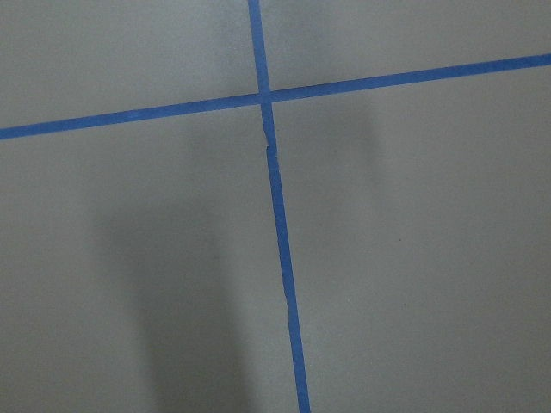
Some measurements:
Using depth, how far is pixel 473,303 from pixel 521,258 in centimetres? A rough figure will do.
Approx. 6cm
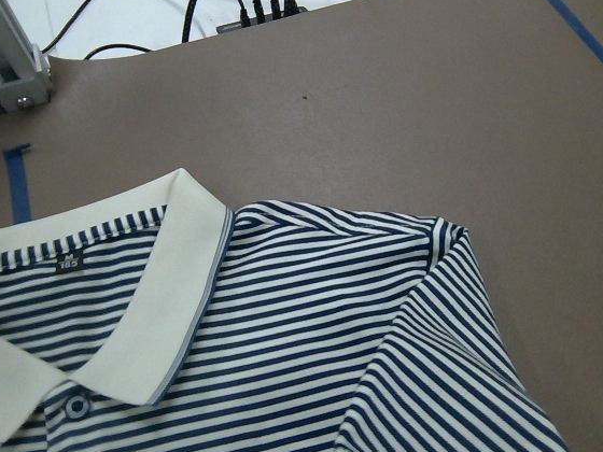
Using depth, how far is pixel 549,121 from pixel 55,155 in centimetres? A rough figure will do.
Approx. 32cm
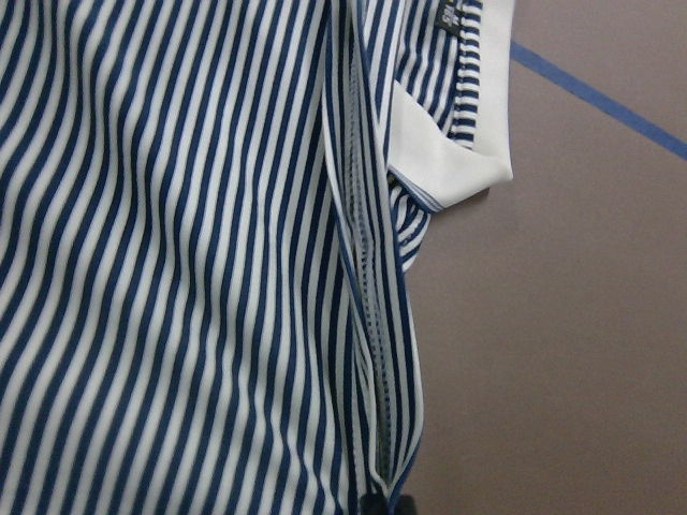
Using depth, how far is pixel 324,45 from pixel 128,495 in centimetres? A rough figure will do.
Approx. 18cm
